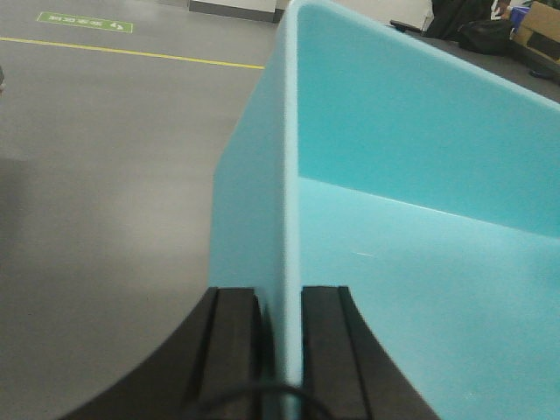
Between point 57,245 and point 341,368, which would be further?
point 57,245

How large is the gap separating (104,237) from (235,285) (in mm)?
1466

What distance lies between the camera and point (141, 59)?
2864 millimetres

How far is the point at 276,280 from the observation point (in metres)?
0.121

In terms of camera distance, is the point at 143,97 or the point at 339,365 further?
the point at 143,97

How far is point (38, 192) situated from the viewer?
1624 millimetres

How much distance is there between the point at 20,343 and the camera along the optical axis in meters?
1.169

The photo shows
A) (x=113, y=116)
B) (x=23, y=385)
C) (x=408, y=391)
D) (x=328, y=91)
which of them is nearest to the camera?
(x=408, y=391)

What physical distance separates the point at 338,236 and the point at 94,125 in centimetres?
205.7

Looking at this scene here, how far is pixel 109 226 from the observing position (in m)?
1.576

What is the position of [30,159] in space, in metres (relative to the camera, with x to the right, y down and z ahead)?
(-0.981, -0.127, 1.783)

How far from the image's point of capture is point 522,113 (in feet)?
0.797

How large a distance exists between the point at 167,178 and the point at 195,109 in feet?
2.365

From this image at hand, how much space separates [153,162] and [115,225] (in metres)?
0.445

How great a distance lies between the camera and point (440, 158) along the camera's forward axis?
25.8cm

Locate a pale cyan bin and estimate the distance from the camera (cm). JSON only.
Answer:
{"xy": [402, 175], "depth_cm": 26.4}

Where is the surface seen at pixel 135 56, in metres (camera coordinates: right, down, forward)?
(-0.899, -0.897, 2.899)

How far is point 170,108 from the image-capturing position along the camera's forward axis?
241.9cm
